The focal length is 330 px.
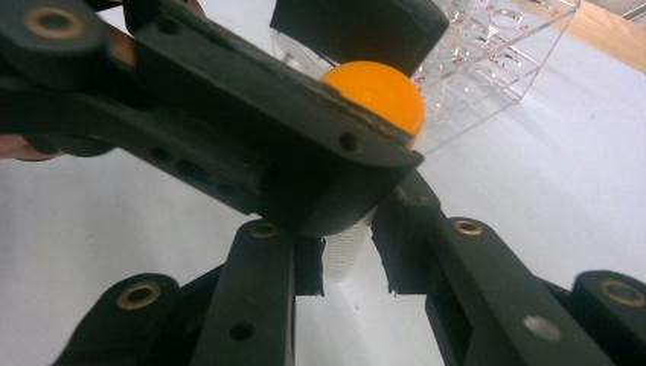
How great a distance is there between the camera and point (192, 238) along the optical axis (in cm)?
19.2

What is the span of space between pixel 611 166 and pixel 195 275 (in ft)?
0.85

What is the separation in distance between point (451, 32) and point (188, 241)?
187 millimetres

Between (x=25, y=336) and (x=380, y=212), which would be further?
(x=25, y=336)

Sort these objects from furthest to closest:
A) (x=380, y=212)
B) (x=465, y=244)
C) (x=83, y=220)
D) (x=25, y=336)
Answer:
(x=83, y=220), (x=25, y=336), (x=380, y=212), (x=465, y=244)

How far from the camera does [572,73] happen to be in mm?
255

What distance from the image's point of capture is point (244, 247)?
0.228ft

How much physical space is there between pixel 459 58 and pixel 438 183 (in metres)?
0.07

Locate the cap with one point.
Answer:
(381, 95)

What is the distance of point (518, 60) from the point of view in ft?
0.86

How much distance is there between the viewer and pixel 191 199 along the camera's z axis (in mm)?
206

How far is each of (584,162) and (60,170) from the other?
0.34 meters

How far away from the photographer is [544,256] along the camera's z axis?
177 millimetres

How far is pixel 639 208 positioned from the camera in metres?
0.19

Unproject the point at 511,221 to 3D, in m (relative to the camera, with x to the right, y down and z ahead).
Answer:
(0.109, 0.022, 0.189)

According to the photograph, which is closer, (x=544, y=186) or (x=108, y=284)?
(x=108, y=284)

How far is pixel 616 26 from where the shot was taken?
32.0cm

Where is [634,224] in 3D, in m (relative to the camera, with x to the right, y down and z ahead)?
(0.176, 0.023, 0.185)
